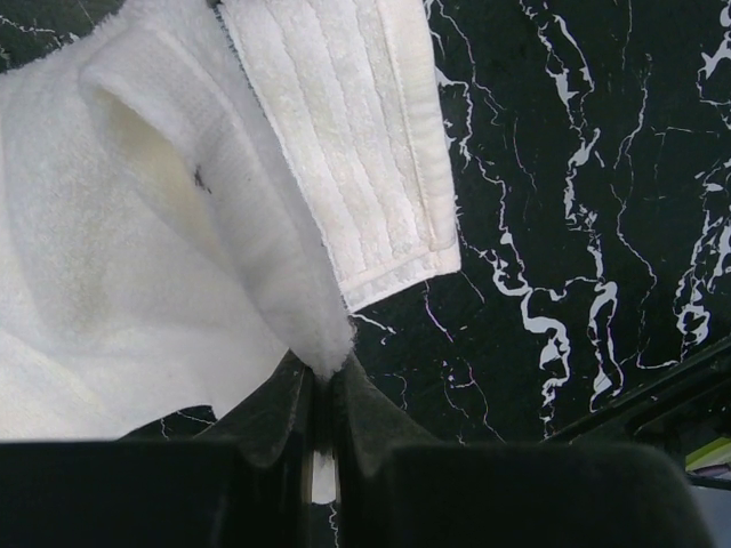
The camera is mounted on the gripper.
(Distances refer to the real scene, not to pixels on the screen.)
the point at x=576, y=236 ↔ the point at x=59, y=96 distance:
26.4 centimeters
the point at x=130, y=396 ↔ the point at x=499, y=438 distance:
25.1 centimeters
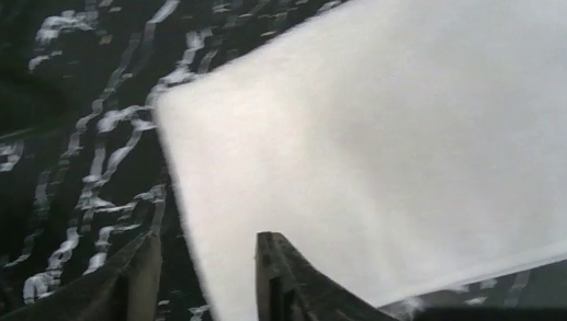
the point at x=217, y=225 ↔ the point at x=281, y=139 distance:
7.3 centimeters
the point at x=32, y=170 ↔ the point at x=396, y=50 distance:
31.5 centimeters
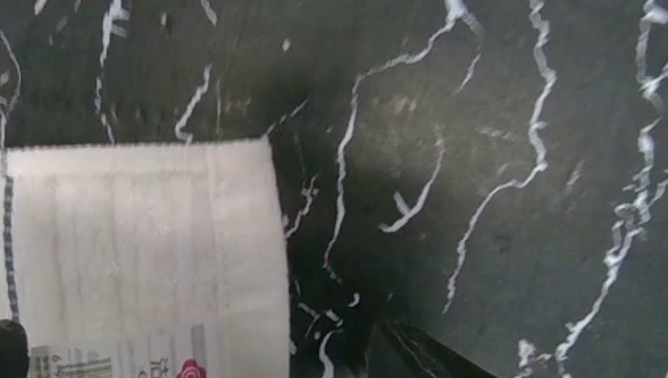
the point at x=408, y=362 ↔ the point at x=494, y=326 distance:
6.6 centimeters
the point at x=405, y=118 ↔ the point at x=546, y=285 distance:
5.4 centimeters
